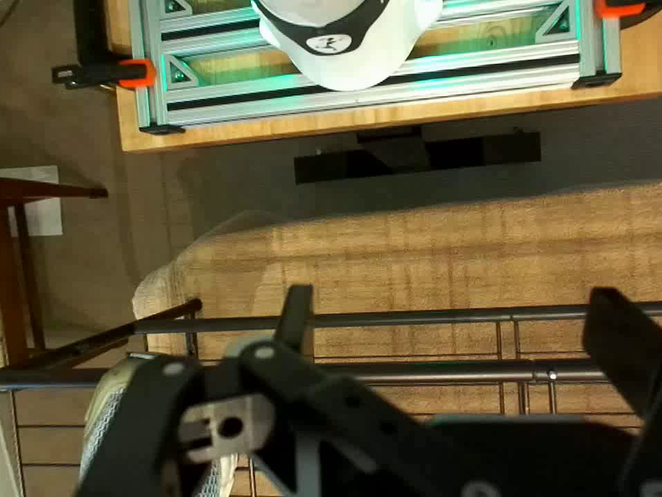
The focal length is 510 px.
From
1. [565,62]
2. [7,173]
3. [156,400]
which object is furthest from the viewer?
[7,173]

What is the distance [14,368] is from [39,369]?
0.080 feet

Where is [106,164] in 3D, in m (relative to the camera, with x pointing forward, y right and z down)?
(1.597, -0.692, -0.259)

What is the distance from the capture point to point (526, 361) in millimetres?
313

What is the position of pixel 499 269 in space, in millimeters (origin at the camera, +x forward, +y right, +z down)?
(610, 206, 26)

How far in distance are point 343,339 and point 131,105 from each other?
382 mm

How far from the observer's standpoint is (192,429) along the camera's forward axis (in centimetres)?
10.2

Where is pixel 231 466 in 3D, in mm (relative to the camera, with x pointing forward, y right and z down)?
(341, -66, 146)

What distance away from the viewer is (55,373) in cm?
38.4

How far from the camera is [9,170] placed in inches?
66.54

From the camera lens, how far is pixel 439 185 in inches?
50.62

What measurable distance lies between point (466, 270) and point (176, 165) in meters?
1.142

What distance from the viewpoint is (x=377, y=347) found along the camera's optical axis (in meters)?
0.644

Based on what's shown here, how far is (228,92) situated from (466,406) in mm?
468

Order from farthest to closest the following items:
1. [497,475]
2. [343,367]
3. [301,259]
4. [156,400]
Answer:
[301,259], [343,367], [156,400], [497,475]

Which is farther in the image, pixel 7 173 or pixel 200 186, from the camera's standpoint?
pixel 7 173

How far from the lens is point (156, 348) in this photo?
2.080 ft

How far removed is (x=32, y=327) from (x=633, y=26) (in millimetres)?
1634

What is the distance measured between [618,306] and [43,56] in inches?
74.64

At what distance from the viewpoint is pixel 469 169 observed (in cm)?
127.0

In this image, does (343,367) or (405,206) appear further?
(405,206)

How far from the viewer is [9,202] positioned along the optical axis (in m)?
1.270
